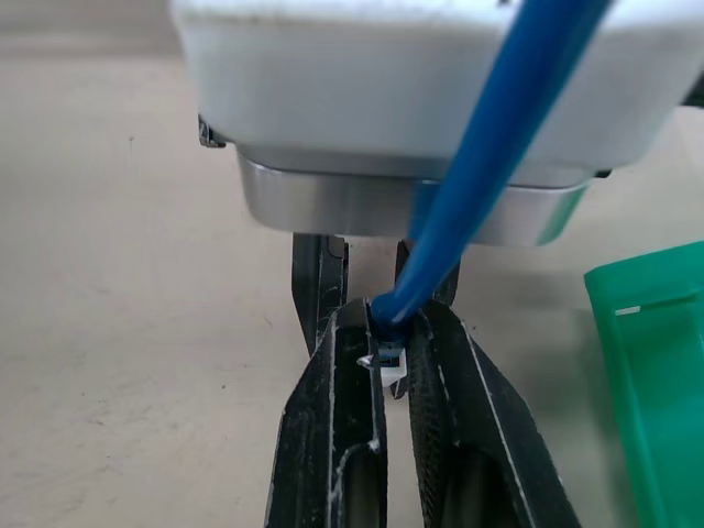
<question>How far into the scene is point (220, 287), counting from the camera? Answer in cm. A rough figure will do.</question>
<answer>15 centimeters</answer>
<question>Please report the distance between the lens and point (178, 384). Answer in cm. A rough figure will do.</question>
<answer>13 centimeters</answer>
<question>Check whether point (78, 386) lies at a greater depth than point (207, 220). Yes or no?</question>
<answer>no</answer>
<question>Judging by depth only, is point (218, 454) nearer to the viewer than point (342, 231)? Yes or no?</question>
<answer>no</answer>
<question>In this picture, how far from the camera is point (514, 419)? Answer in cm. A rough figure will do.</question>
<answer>6 centimeters</answer>
